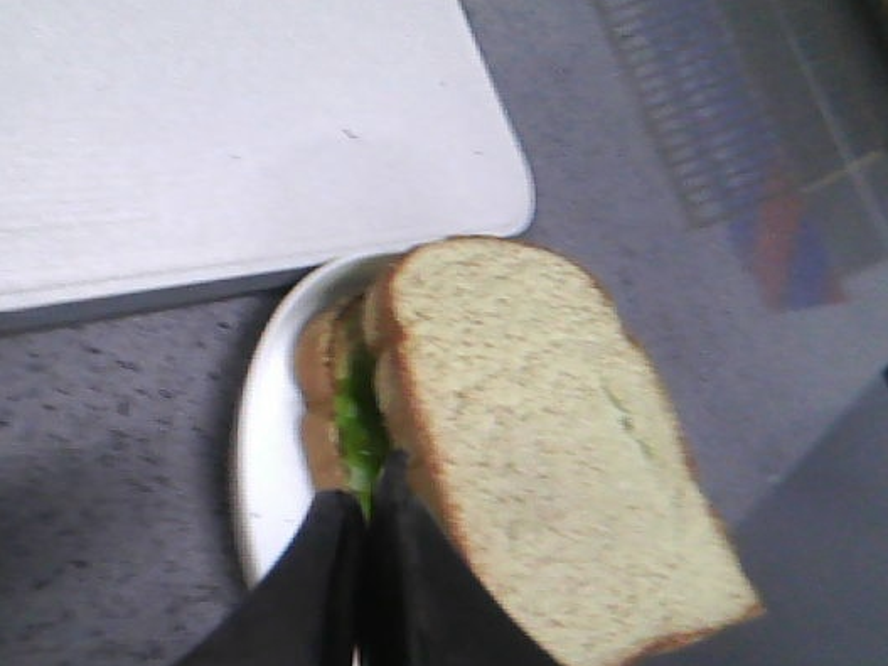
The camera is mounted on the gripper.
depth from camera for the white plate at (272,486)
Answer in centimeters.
25.4 centimeters.
